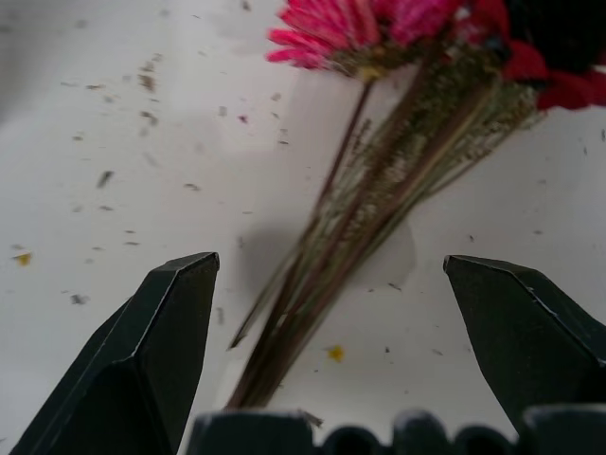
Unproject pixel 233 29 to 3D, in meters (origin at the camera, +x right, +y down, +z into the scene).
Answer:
(-0.022, -0.066, 0.125)

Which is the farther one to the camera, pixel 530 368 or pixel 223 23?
pixel 223 23

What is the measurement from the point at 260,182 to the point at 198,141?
0.083 ft

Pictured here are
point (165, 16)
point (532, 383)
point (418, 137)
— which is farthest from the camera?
point (165, 16)

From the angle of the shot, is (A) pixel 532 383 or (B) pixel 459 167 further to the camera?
(B) pixel 459 167

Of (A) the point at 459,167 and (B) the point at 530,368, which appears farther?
(A) the point at 459,167

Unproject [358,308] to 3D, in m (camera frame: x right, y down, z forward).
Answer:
(0.018, 0.025, 0.113)

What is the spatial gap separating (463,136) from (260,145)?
2.40 inches

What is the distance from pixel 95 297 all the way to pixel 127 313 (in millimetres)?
62

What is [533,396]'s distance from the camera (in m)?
0.071

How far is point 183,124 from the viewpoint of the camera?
0.124 metres

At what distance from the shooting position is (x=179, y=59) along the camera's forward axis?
0.412 ft

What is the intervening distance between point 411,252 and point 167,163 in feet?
0.273

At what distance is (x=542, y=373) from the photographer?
0.069 meters

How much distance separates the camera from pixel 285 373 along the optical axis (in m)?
0.111

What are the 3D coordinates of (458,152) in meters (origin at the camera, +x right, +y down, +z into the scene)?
(0.046, -0.022, 0.107)

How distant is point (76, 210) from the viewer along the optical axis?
0.400ft

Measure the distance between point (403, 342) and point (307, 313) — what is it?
0.030 m

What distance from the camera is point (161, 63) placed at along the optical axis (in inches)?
4.96

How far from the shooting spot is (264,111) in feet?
0.401

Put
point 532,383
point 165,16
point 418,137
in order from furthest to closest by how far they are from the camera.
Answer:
point 165,16, point 418,137, point 532,383

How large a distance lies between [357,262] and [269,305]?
0.098 feet

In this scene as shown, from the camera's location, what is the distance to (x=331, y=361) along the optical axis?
112 mm
